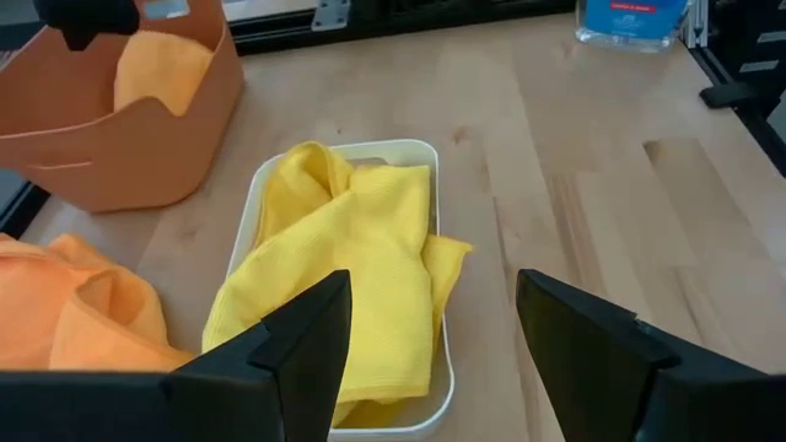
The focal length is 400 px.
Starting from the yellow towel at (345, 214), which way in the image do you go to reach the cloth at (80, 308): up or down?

down

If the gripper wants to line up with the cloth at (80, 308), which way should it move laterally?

left

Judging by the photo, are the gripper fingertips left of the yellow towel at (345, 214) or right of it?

right

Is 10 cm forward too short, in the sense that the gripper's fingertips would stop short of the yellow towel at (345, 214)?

yes

